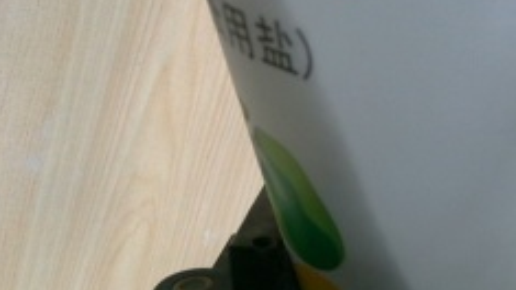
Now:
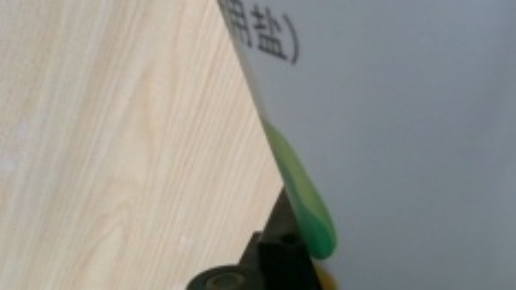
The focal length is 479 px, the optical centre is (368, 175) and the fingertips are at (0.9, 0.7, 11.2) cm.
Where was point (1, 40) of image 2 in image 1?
[21, 39]
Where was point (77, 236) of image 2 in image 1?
[104, 233]
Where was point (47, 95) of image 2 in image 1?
[69, 93]
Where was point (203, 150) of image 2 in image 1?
[224, 144]
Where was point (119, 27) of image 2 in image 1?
[137, 21]
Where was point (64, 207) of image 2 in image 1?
[90, 205]
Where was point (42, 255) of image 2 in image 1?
[71, 254]
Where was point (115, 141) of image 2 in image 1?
[137, 137]
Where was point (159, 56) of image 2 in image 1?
[178, 49]
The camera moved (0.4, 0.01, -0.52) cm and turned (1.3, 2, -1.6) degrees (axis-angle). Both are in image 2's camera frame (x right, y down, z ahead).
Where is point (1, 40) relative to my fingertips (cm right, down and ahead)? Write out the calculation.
In image 1: (21, 39)
Lens distortion: small
Corrected for the turn = (21, 39) rotated by (-1.3, -2, 1.6) degrees = (1, 37)
Shift in y = 37 - 40 = -3 px, too small to triangulate
Depth ≈ 16.1 cm
Right of the camera ≈ -12.5 cm
Down from the camera ≈ -4.6 cm
Offset = (right, down, depth) - fingertips = (-12.5, -4.6, 16.1) - (0.9, 0.7, 11.2) = (-13.4, -5.3, 4.9) cm
Between the fingers? no
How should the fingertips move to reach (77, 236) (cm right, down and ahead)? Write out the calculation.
In image 1: (104, 233)
Lens distortion: small
Corrected for the turn = (104, 233) rotated by (-1.3, -2, 1.6) degrees = (79, 238)
Shift in x = 79 - 77 = 2 px, too small to triangulate
Depth ≈ 23.2 cm
Right of the camera = (x - centre x) · depth / focal length = (77 - 368) · 23.2 / 479 = -14.1 cm
Down from the camera = (y - centre y) · depth / focal length = (236 - 175) · 23.2 / 479 = 3.0 cm
Offset = (right, down, depth) - fingertips = (-14.1, 3.0, 23.2) - (0.9, 0.7, 11.2) = (-15.0, 2.3, 12.0) cm
Between the fingers? no
